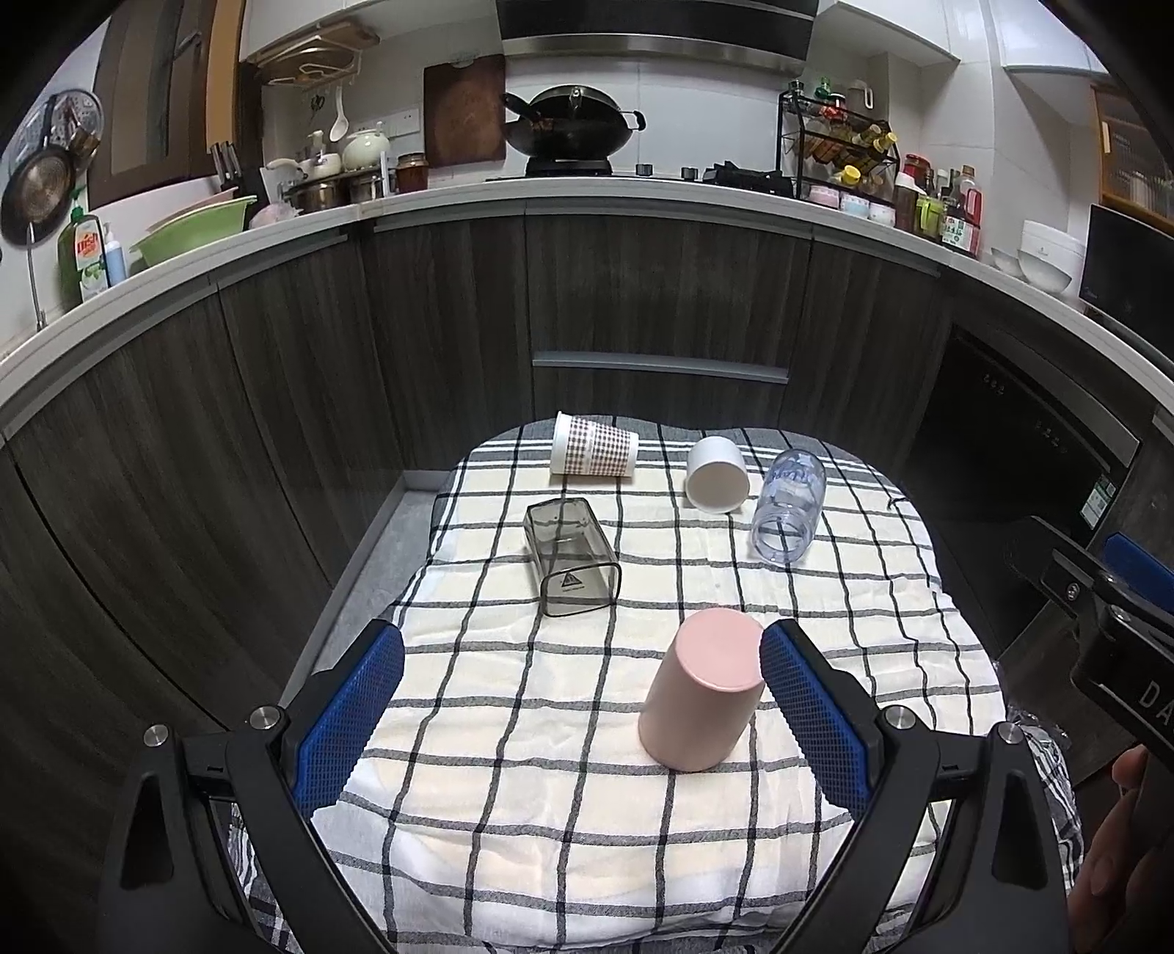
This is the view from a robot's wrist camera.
Query: Estimate the physical length of the patterned paper cup at (593,448) from the picture. Measure in cm.
Result: 9
Query: Width of the patterned paper cup at (593,448) please. Measure in cm.
Result: 6
Query: Judging from the image, how far is the white cup at (715,472) from the patterned paper cup at (593,448) (cm)?
Result: 13
